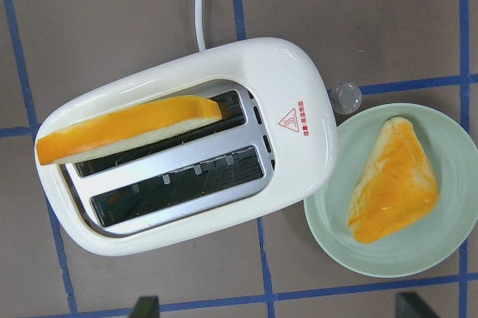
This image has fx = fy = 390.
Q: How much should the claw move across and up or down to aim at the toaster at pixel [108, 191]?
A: 11.6 centimetres left and 2.1 centimetres up
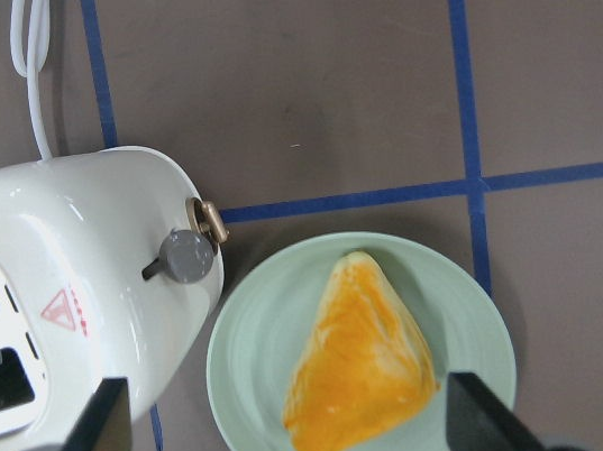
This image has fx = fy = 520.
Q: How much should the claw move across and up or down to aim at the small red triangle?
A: 8.7 centimetres left and 0.7 centimetres up
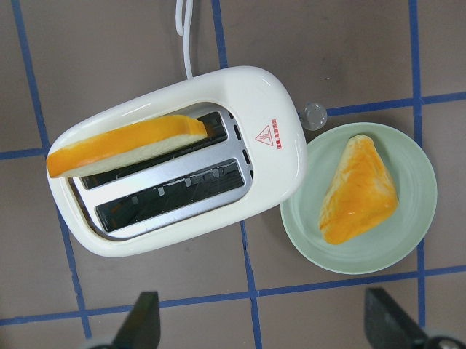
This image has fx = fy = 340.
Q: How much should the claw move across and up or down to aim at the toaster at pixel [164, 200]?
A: 8.1 centimetres left and 1.3 centimetres up
